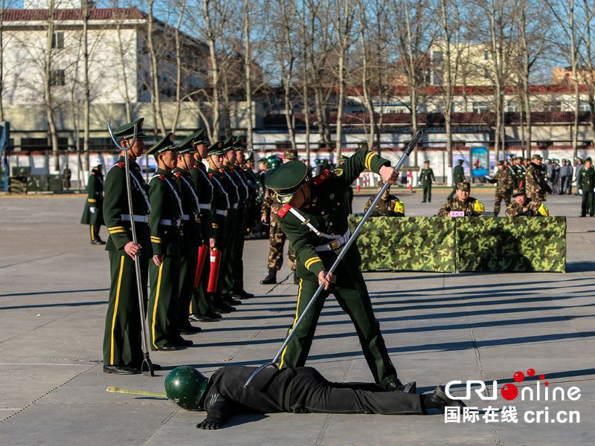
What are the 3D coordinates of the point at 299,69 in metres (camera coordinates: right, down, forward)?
(0.11, -9.17, 62.13)

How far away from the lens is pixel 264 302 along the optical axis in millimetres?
13770

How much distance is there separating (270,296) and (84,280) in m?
3.42

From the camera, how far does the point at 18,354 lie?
983cm

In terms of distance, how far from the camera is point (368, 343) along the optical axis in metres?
7.97

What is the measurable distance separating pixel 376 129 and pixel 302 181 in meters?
67.7

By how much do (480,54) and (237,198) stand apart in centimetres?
6141

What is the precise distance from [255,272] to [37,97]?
205 ft

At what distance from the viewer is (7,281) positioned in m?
16.0

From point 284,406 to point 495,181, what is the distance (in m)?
24.0

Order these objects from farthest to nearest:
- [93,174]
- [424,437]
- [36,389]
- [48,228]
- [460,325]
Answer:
[48,228] → [93,174] → [460,325] → [36,389] → [424,437]

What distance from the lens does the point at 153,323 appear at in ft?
33.8

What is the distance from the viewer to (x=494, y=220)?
664 inches

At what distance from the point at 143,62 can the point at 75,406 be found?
66619 mm

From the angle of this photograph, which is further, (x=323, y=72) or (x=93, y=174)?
(x=323, y=72)

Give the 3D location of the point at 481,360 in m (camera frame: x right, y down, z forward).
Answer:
(1.63, 1.23, 9.25)

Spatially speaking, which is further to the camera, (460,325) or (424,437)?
(460,325)

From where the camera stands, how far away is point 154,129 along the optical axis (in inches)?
2632

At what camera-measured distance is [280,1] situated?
2265 inches

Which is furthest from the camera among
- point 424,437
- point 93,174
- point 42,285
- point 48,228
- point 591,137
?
point 591,137

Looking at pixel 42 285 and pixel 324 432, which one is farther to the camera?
pixel 42 285

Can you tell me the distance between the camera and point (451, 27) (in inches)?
2451

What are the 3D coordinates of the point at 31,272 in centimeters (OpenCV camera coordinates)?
(-443, 82, 1728)
